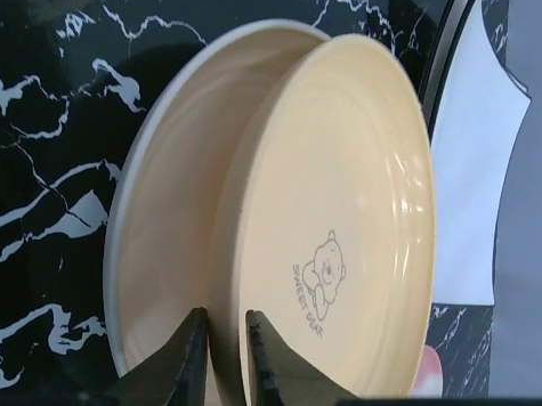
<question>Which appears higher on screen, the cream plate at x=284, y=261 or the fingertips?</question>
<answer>the cream plate at x=284, y=261</answer>
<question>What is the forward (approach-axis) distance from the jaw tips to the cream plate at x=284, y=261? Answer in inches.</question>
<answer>1.9 in</answer>
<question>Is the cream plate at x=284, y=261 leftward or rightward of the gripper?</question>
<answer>right</answer>
